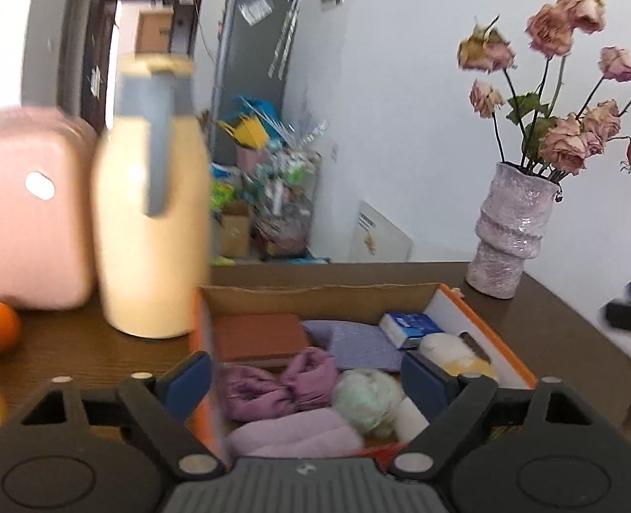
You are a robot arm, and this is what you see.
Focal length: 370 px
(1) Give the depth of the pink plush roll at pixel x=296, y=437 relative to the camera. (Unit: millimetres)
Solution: 268mm
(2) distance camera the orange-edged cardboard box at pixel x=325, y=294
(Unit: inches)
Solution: 17.7in
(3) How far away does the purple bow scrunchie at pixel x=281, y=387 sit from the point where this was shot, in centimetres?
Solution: 32.4cm
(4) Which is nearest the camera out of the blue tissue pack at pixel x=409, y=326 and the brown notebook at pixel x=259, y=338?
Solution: the brown notebook
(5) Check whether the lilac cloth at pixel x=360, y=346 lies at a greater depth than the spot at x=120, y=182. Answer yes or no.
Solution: yes
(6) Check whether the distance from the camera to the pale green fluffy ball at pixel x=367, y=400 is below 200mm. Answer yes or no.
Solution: no
